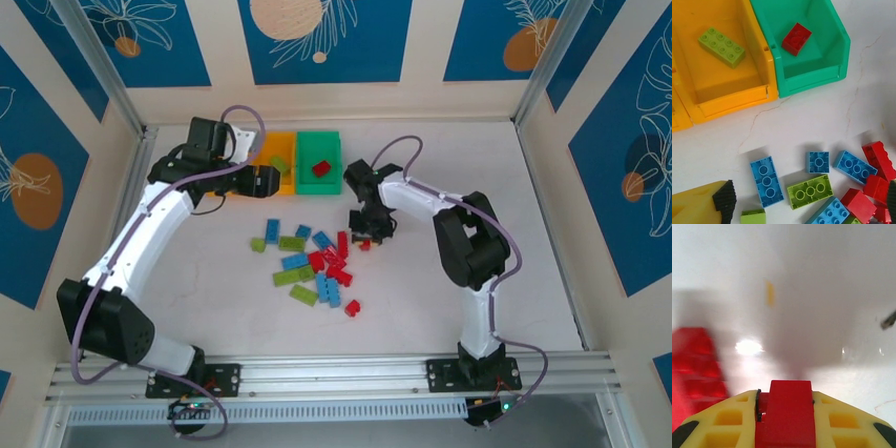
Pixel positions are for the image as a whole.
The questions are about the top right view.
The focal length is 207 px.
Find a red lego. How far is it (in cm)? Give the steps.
Location: (796, 38)
Endpoints: (787, 51), (804, 27)
Span in the image = √((804 - 787)² + (51 - 27)²) = 29 px
Actual span ≈ 5.2 cm
Distance from the camera = focal length · actual span / span in the image = 207 · 5.2 / 29 = 37.1 cm
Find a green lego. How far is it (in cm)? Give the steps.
Location: (721, 47)
Endpoints: (715, 54), (728, 37)
Span in the image = √((728 - 715)² + (54 - 37)²) = 21 px
Actual span ≈ 3.3 cm
Distance from the camera = focal length · actual span / span in the image = 207 · 3.3 / 21 = 32.5 cm
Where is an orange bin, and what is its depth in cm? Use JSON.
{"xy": [727, 96], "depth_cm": 27.6}
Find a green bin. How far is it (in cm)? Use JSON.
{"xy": [811, 75], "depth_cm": 31.5}
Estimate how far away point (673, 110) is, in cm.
29.3
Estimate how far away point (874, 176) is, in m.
0.309
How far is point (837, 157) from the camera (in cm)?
33.2
